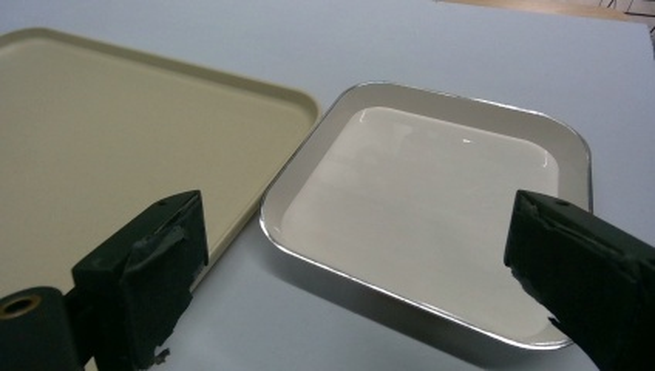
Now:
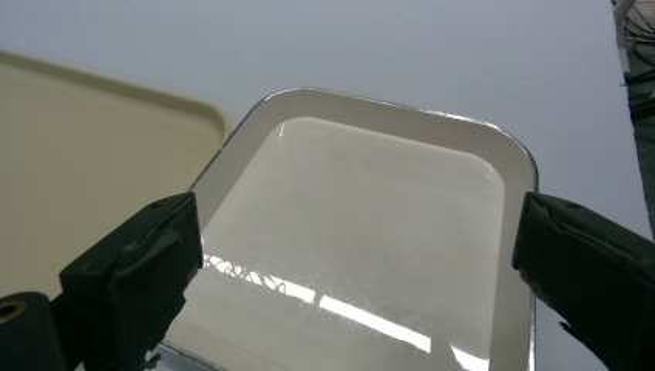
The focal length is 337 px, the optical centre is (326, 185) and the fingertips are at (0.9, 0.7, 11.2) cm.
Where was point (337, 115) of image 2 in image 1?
[409, 105]
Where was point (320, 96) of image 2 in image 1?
[396, 89]
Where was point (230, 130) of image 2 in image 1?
[321, 115]
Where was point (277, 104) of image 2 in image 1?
[358, 94]
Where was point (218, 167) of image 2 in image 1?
[309, 147]
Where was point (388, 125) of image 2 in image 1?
[454, 115]
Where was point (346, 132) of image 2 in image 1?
[417, 120]
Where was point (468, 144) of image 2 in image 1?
[525, 133]
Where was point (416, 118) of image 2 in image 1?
[480, 108]
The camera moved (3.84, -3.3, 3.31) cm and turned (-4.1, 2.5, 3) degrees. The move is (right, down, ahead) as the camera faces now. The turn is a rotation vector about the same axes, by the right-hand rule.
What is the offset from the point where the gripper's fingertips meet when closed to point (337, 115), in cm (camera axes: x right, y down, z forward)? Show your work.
Same point in image 1: (409, 105)
Lens distortion: small
Without the rotation = (409, 105) rotated by (4.1, -2.5, -3) degrees = (390, 76)
Disparity in x = 390 - 337 = 53 px
Pixels from centre = 390 - 326 = 64 px
Depth = (focal length · move right - pixels from centre · move ahead) / disparity = (337 · 3.84 - 64 · 3.31) / 53 = (1294.08 - 211.84) / 53 = 1082.24 / 53 = 20.4 cm
Right of the camera = (x - centre x) · depth / focal length = (337 - 326) · 20.4 / 337 = 0.7 cm
Down from the camera = (y - centre y) · depth / focal length = (115 - 185) · 20.4 / 337 = -4.2 cm
Offset = (right, down, depth) - fingertips = (0.7, -4.2, 20.4) - (0.9, 0.7, 11.2) = (-0.2, -4.9, 9.2) cm
If I closed now, would that point be between the fingertips? no
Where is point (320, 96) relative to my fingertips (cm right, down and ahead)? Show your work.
Same point in image 1: (396, 89)
Lens distortion: small
Without the rotation = (396, 89) rotated by (4.1, -2.5, -3) degrees = (376, 60)
Disparity in x = 376 - 320 = 56 px
Pixels from centre = 376 - 326 = 50 px
Depth = (focal length · move right - pixels from centre · move ahead) / disparity = (337 · 3.84 - 50 · 3.31) / 56 = (1294.08 - 165.5) / 56 = 1128.58 / 56 = 20.2 cm
Right of the camera = (x - centre x) · depth / focal length = (320 - 326) · 20.2 / 337 = -0.4 cm
Down from the camera = (y - centre y) · depth / focal length = (96 - 185) · 20.2 / 337 = -5.3 cm
Offset = (right, down, depth) - fingertips = (-0.4, -5.3, 20.2) - (0.9, 0.7, 11.2) = (-1.3, -6.0, 9.0) cm
If I closed now, would that point be between the fingertips? no
